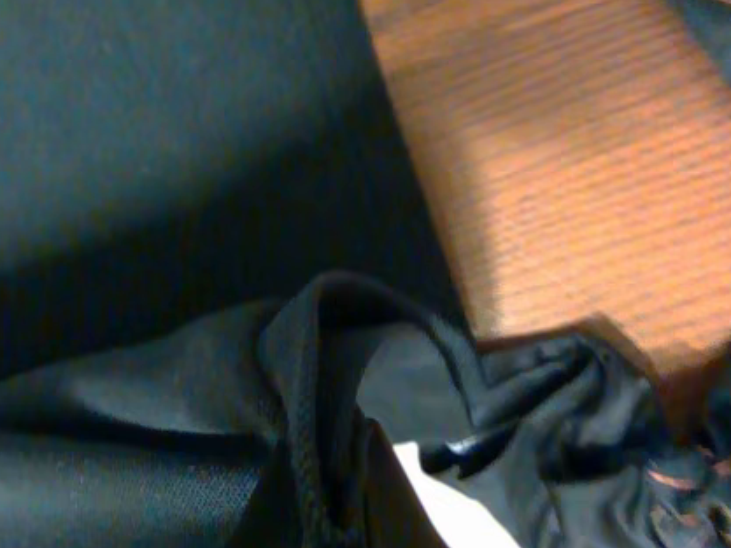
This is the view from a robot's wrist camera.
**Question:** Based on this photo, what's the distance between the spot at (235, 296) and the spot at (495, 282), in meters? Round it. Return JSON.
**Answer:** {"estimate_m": 0.09}

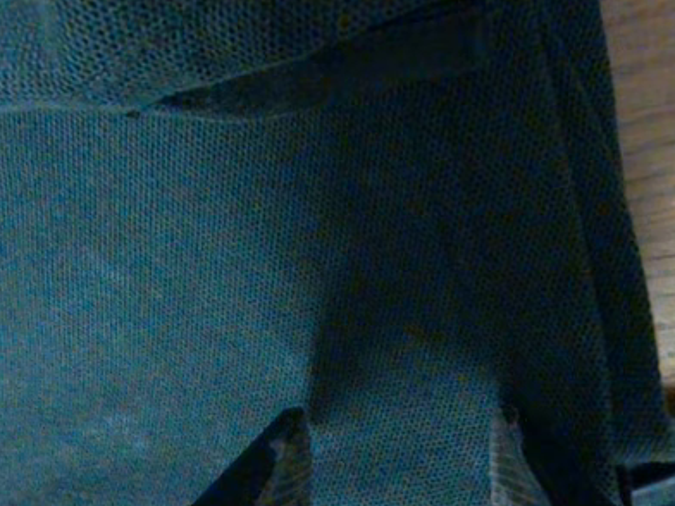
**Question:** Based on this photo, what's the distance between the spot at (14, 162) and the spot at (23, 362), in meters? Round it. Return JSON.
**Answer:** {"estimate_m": 0.04}

